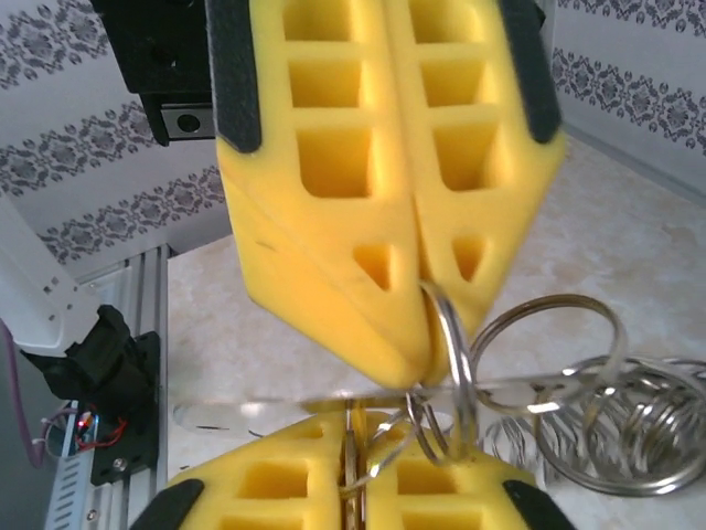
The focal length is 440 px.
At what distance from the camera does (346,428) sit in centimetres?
8.2

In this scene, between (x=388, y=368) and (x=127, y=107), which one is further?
(x=127, y=107)

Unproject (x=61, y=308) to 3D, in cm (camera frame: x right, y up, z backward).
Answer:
(-26.8, -3.6, -39.4)

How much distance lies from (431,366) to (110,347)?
1.552 feet

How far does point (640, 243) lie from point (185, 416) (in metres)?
0.576

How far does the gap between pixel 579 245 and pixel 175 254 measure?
0.646 meters

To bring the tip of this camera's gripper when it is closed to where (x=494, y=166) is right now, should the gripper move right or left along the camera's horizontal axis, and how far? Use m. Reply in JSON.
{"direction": "right", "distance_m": 0.021}

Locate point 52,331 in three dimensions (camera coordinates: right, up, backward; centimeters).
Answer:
(-27.3, -5.6, -39.0)

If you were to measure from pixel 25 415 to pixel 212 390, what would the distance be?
0.856 feet

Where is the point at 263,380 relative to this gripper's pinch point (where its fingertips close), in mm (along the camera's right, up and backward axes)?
(-106, -95, -416)

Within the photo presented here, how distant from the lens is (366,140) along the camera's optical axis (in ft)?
0.205

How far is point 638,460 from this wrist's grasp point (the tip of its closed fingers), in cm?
33.9

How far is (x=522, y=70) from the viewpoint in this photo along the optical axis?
68 millimetres

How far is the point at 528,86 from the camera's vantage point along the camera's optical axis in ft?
0.221

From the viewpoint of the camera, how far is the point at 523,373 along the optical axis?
440 mm

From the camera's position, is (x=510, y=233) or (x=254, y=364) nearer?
(x=510, y=233)

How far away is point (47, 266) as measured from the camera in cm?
37.9

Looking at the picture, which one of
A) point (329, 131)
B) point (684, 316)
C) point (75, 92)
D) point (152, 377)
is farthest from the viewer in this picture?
point (75, 92)

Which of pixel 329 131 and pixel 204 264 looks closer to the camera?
pixel 329 131

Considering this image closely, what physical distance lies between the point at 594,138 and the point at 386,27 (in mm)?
781

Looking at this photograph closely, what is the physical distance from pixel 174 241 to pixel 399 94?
30.66 inches

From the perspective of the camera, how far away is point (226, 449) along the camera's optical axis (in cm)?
45.4

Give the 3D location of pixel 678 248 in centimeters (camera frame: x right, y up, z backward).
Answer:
(38.5, 2.4, -50.7)

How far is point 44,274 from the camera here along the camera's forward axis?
0.376 metres

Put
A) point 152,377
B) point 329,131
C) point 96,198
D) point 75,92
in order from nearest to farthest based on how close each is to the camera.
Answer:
point 329,131, point 152,377, point 75,92, point 96,198

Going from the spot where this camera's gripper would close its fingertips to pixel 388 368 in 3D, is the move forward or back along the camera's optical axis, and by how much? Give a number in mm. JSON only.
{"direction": "back", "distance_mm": 31}

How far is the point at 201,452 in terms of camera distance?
45.9 cm
